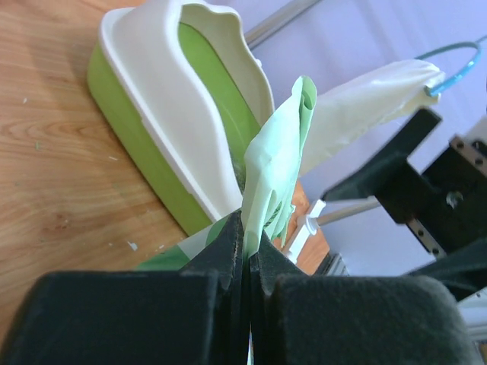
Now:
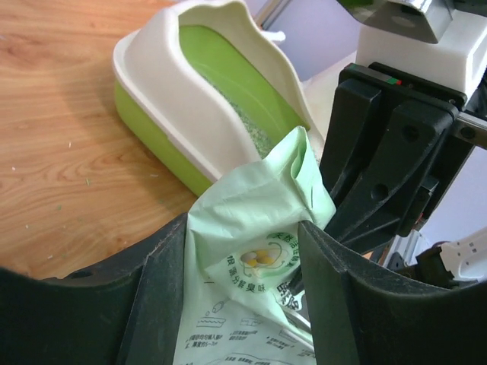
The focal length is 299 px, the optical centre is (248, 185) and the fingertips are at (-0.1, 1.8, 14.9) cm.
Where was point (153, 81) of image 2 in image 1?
[140, 61]
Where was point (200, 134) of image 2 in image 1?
[178, 127]
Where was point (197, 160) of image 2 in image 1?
[169, 152]
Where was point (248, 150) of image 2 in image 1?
[223, 155]
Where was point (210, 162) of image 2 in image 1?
[181, 158]
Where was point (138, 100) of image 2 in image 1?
[120, 75]
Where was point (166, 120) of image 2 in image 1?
[144, 103]
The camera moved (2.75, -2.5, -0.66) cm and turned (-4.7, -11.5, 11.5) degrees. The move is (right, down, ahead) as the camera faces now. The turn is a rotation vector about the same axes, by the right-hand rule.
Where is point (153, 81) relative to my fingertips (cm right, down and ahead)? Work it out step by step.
In image 1: (140, 61)
Lens distortion: small
Corrected for the turn = (140, 61) rotated by (4.7, 11.5, -11.5) degrees = (177, 58)
Parallax in x = 177 - 153 = 24 px
Pixels from centre = 177 - 248 = -71 px
Depth = (focal length * move right - pixels from centre * move ahead) / parallax = (299 * 2.75 - (-71) * (-0.66)) / 24 = (822.25 - 46.86) / 24 = 775.39 / 24 = 32.3 cm
Right of the camera: about -10.4 cm
Down from the camera: about -11.3 cm
From the fingertips = (right, down, depth) - fingertips = (-10.4, -11.3, 32.3) - (-0.1, 1.8, 14.9) = (-10.3, -13.1, 17.4) cm
If I closed now, would that point be between the fingertips? no
